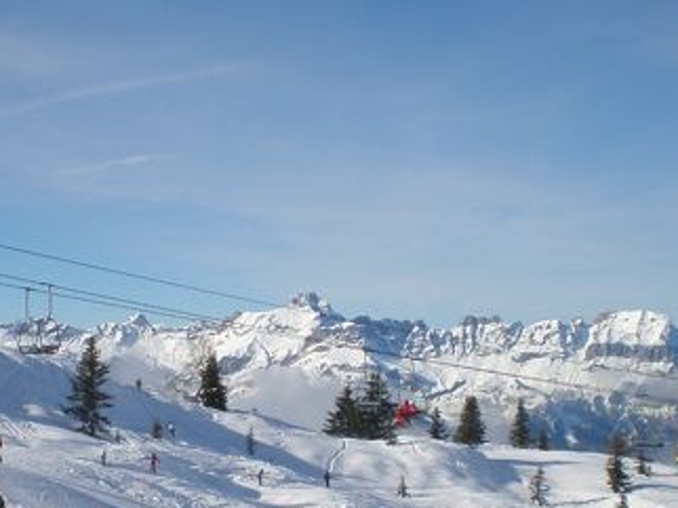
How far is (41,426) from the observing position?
5867 cm

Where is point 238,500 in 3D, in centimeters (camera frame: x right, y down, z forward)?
(-457, 1128, 4405)

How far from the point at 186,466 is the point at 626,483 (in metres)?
35.2

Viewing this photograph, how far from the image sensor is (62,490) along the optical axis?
3227 cm

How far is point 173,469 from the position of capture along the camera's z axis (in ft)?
162

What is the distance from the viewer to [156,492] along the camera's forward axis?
39.5 metres

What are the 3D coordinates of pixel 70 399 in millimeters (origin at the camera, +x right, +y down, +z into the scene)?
(-20204, 10973, 71709)

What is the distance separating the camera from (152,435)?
68080mm

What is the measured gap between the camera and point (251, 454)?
7092 cm

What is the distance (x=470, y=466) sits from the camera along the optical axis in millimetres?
75515

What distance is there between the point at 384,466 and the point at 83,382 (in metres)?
22.9

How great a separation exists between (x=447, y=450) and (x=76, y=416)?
2891cm

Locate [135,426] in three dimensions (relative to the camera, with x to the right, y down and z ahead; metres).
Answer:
(-16.34, 13.93, 77.02)

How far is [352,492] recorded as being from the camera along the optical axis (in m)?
55.9

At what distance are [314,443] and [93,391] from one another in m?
18.5

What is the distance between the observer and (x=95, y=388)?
228 feet
